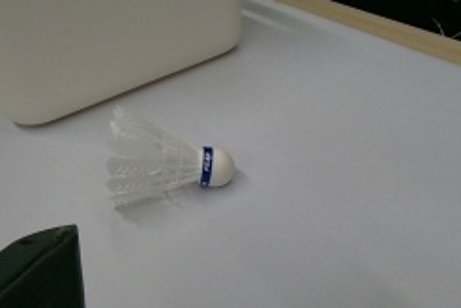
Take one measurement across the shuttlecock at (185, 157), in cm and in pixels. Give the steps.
Real span ≈ 7.8 cm
Edge pixels: (109, 157), (231, 157)
Apparent span = 231 - 109 = 122 px
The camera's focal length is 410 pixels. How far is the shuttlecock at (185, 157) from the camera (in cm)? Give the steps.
Depth = focal length × real span / apparent span = 410 × 7.8 / 122 = 26.2 cm
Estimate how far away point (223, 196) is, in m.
0.268
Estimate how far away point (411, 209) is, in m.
0.248
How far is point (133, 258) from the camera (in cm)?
23.7
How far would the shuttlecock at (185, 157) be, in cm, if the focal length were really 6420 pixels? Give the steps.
Depth = focal length × real span / apparent span = 6420 × 7.8 / 122 = 410.5 cm
